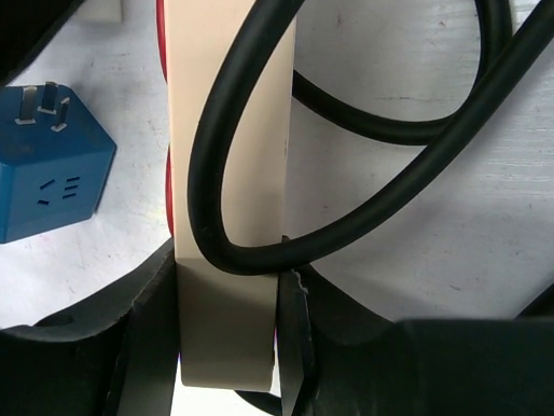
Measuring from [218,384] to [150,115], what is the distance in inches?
5.20

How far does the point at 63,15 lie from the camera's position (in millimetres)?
159

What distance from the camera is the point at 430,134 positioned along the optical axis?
12.3cm

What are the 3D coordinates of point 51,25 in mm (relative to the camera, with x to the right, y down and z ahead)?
(-88, -71, 155)

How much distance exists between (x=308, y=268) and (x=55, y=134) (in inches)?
6.55

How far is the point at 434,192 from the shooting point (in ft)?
0.426

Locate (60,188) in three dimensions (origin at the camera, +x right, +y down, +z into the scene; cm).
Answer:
(-11.5, -1.1, 21.6)

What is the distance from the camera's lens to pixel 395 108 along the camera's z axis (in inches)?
5.14

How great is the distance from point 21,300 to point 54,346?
1.344 ft

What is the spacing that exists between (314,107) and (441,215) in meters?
0.053

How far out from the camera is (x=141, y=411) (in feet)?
0.277

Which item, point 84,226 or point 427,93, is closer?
point 427,93

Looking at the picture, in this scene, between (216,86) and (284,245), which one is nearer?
(216,86)

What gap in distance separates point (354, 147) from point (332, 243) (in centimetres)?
4.5

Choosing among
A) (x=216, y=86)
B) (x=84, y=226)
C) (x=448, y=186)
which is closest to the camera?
(x=216, y=86)

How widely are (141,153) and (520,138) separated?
0.168 m

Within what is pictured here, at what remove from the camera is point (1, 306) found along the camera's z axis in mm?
429

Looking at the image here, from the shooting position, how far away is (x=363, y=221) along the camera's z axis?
4.25 inches

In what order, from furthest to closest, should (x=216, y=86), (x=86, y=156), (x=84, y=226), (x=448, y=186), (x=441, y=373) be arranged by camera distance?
(x=84, y=226), (x=86, y=156), (x=448, y=186), (x=216, y=86), (x=441, y=373)

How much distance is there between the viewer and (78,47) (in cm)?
22.6

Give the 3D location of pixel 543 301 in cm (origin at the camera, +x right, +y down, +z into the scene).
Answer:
(7.1, 2.5, 11.7)

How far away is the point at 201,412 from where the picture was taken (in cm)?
23.9

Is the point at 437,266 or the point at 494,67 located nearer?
the point at 494,67
